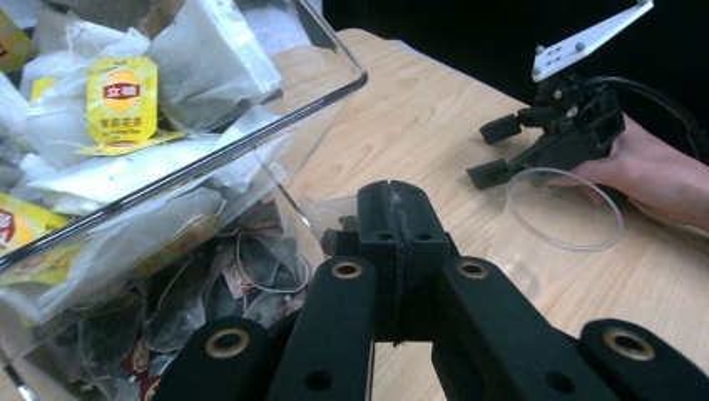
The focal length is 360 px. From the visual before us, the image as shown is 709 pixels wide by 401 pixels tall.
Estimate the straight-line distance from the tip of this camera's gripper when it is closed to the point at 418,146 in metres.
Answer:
0.313

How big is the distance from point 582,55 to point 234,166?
0.280 m

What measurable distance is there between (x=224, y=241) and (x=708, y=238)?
425 mm

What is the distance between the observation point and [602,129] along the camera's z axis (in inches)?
12.07

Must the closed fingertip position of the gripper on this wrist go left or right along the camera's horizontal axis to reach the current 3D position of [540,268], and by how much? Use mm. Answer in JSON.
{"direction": "right", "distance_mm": 113}

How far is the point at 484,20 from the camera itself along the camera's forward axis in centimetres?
127.3

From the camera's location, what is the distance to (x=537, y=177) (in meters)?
0.261

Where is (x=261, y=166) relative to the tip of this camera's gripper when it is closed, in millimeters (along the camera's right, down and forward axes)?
(-44, -20, 23)

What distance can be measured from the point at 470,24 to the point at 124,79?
1.425 meters

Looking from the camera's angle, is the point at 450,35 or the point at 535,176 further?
the point at 450,35

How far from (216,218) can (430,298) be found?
0.090m

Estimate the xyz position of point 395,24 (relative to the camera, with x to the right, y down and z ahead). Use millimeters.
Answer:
(175, -760, 1555)

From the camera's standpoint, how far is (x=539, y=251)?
0.740ft

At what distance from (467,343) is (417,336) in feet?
0.082

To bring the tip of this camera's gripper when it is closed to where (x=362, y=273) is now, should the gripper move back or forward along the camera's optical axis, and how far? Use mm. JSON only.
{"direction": "back", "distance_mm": 40}

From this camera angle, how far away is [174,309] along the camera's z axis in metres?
0.183

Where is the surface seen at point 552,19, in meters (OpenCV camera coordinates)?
(0.596, -0.547, 1.083)

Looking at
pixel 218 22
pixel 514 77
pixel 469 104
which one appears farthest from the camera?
pixel 514 77

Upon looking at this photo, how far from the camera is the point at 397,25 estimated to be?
1.563 m

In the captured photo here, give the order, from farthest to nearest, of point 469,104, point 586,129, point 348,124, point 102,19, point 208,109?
point 469,104
point 348,124
point 586,129
point 102,19
point 208,109

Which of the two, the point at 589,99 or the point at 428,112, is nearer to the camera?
the point at 589,99

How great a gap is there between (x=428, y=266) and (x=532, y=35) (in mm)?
1324

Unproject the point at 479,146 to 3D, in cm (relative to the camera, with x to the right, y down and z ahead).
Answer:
(14.4, -6.3, 42.0)

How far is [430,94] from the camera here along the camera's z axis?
0.490 m

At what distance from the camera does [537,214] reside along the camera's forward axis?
0.279 meters

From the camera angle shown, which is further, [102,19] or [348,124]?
[348,124]

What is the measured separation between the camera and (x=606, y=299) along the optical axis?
29.0 cm
